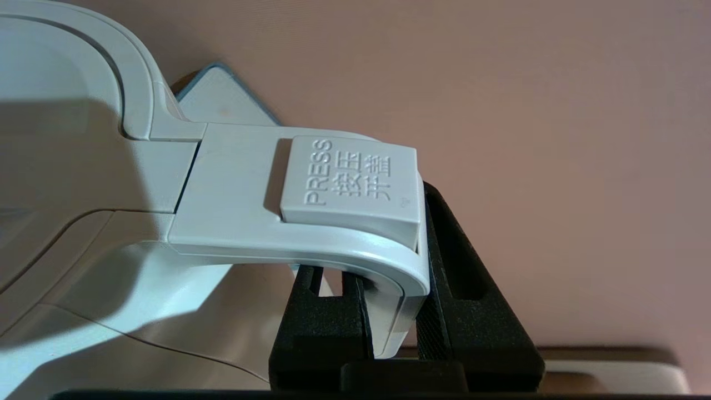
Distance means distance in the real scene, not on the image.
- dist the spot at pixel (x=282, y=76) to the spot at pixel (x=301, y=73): 18 mm
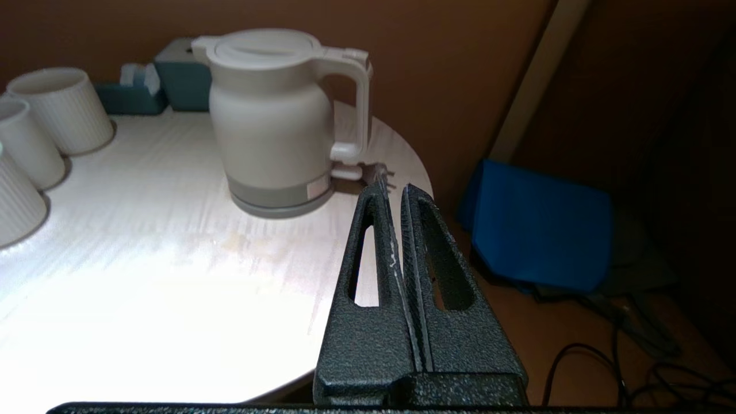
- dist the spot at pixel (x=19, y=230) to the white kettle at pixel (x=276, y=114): 317 mm
